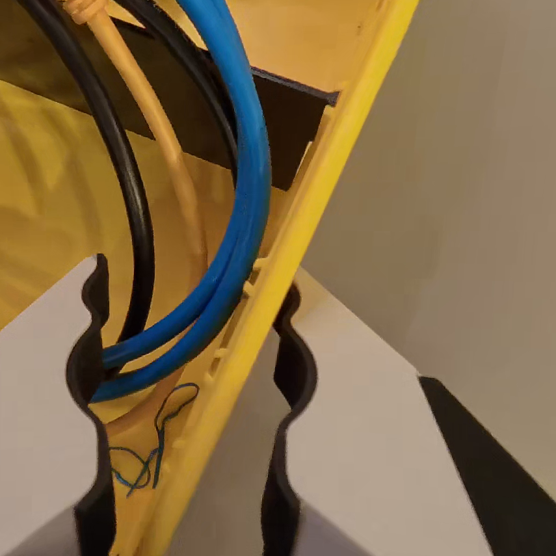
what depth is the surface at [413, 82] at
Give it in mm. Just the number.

218

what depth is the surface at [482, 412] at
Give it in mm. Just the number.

199

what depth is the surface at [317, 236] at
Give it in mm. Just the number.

207

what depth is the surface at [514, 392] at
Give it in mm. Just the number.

200

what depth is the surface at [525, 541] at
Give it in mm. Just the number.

70

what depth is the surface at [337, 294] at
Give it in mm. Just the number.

203

